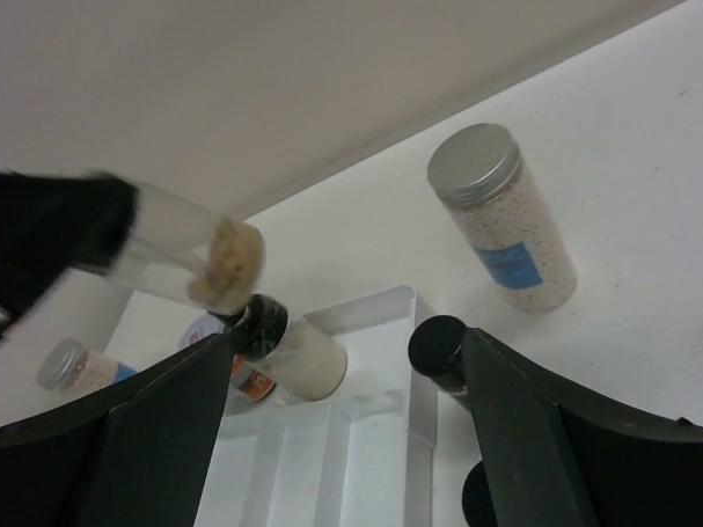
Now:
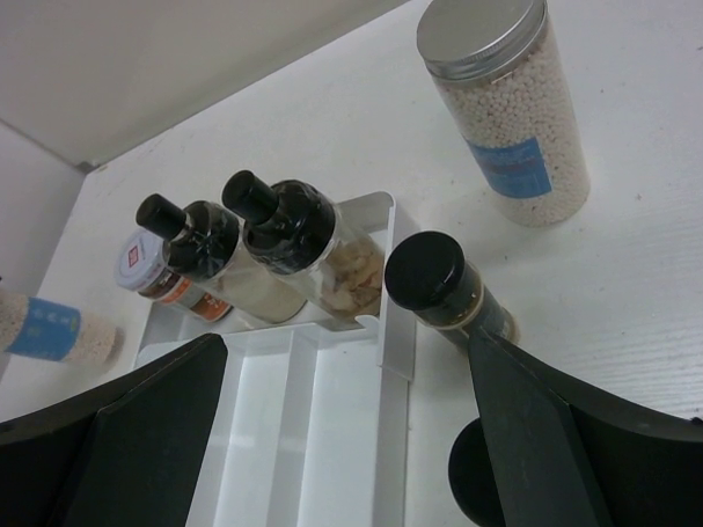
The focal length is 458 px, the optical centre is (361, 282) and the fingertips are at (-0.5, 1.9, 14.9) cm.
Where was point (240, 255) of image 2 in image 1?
[287, 339]
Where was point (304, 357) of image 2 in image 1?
[339, 429]
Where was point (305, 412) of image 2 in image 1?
[340, 479]
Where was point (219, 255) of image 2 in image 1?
[271, 338]
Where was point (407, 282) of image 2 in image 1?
[425, 353]
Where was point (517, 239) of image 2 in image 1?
[519, 322]
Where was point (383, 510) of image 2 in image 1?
out of view
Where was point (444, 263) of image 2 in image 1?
[454, 338]
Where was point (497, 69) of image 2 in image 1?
[487, 194]
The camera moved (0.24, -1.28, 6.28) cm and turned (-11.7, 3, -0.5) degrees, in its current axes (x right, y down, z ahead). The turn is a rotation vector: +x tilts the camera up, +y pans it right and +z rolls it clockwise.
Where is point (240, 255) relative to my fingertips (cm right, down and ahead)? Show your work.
Same point in image 1: (287, 339)
Lens distortion: small
Without the rotation = (287, 339) rotated by (11.7, -3, 0.5) degrees = (262, 244)
Disparity in x = 262 - 240 = 22 px
Pixels from centre = 262 - 361 = -99 px
Depth = (focal length * move right - pixels from centre * move ahead) / disparity = (458 * 0.24 - (-99) * 6.28) / 22 = (109.92 - (-621.72)) / 22 = 731.64 / 22 = 33.3 cm
Right of the camera = (x - centre x) * depth / focal length = (240 - 361) * 33.3 / 458 = -8.8 cm
Down from the camera = (y - centre y) * depth / focal length = (255 - 282) * 33.3 / 458 = -2.0 cm
From the fingertips = (right, down, depth) - fingertips = (-8.8, -2.0, 33.3) - (-0.5, 1.9, 14.9) = (-8.3, -3.9, 18.4) cm
Between the fingers? no
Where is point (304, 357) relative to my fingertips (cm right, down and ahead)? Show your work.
Same point in image 1: (339, 429)
Lens distortion: small
Without the rotation = (339, 429) rotated by (11.7, -3, 0.5) degrees = (315, 331)
Disparity in y = 331 - 357 = -26 px
Pixels from centre = 331 - 282 = 49 px
Depth = (focal length * move down - pixels from centre * move ahead) / disparity = (458 * (-1.28) - 49 * 6.28) / (-26) = (-586.24 - 307.72) / (-26) = -893.96 / (-26) = 34.4 cm
Right of the camera = (x - centre x) * depth / focal length = (304 - 361) * 34.4 / 458 = -4.3 cm
Down from the camera = (y - centre y) * depth / focal length = (357 - 282) * 34.4 / 458 = 5.6 cm
From the fingertips = (right, down, depth) - fingertips = (-4.3, 5.6, 34.4) - (-0.5, 1.9, 14.9) = (-3.8, 3.7, 19.5) cm
Between the fingers? no
